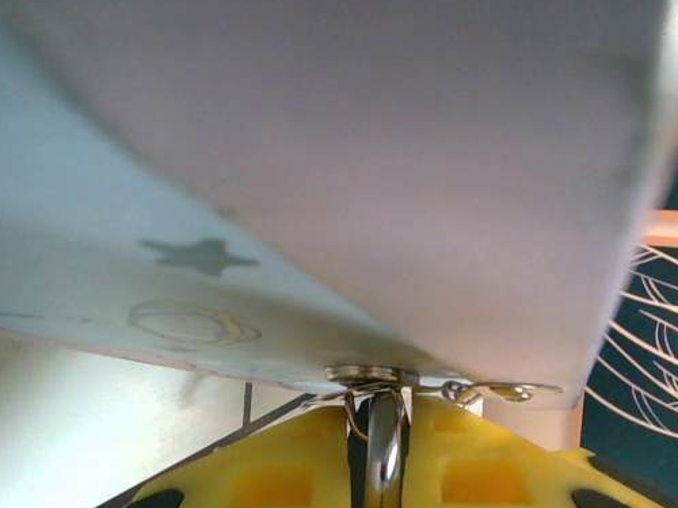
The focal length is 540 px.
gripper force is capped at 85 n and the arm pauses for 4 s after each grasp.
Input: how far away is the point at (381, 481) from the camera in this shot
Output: about 2.6 inches
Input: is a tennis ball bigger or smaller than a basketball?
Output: a tennis ball is smaller than a basketball.
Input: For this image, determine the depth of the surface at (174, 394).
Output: about 5.5 inches
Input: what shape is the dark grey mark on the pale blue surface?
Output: it's shaped like a star.
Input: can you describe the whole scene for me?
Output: a large pale white and bluish surface fills most of the view, with a dark star and a faint ring-shaped mark on its left side. yellow gripper parts reach in from the bottom around some shiny metal bits. on the right there's a dark area with thin, light curved lines.
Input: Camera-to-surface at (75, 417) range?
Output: about 4.5 inches
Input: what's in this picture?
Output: a close-up of a big pale surface with a star mark on it, with yellow gripper fingers and some shiny metal pieces at the bottom.
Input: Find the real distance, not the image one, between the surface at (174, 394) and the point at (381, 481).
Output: about 3.4 inches
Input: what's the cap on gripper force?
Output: 85 n
